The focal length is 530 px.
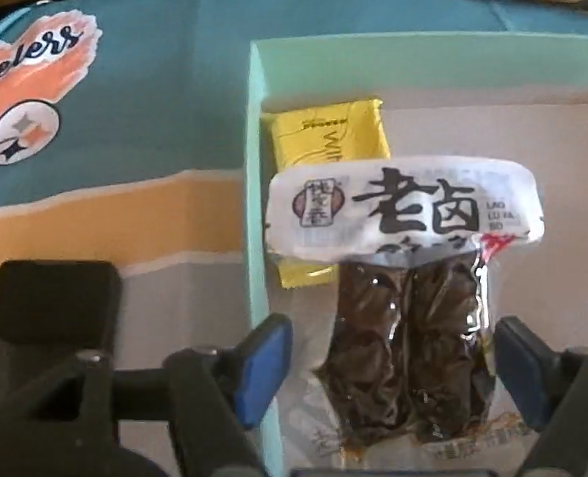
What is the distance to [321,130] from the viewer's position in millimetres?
281

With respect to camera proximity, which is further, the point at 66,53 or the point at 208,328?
the point at 66,53

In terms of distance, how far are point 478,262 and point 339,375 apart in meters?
0.052

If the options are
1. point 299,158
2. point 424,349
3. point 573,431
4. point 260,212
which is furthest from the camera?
point 299,158

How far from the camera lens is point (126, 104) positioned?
1.074ft

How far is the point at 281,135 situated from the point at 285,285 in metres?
0.084

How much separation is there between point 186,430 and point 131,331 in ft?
0.603

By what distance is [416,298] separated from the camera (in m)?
0.150

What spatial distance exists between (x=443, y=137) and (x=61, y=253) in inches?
8.95

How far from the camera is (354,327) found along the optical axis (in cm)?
15.0

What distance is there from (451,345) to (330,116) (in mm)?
174

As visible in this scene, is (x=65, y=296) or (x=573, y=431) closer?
(x=573, y=431)

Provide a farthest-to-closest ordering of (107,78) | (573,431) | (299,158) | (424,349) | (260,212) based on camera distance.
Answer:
(107,78)
(299,158)
(260,212)
(424,349)
(573,431)

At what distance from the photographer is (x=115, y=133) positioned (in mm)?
315

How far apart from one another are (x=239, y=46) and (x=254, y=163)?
0.146 m

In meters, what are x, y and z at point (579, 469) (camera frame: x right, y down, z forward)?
(0.036, 0.032, 0.059)

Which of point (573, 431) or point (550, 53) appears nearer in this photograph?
point (573, 431)

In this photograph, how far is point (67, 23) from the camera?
14.87 inches

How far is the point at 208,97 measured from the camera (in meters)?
0.324

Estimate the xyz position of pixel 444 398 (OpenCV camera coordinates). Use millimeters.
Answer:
(40, 44, 137)

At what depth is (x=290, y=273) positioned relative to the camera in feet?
0.800

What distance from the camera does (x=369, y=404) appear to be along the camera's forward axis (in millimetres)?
141

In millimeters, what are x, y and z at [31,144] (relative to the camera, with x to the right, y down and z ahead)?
(-176, -57, 317)
